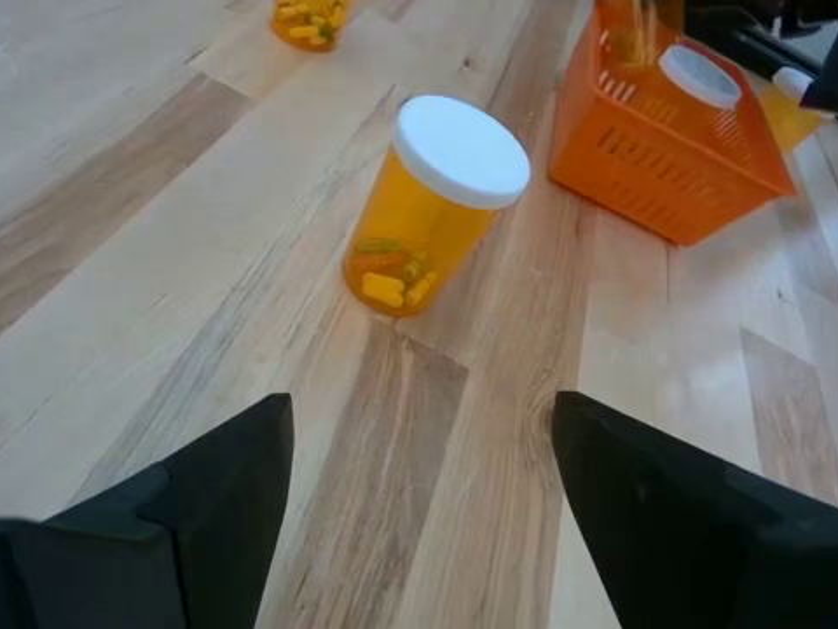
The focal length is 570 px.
**Is the orange basket at (681, 173) positioned on the right or on the left of the pill bottle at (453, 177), as seen in the image?
A. right B. left**
A. right

**Depth check: is the orange basket at (681, 173) closer to or farther from the camera than the pill bottle is? Choose closer or farther.
A. closer B. farther**
B. farther

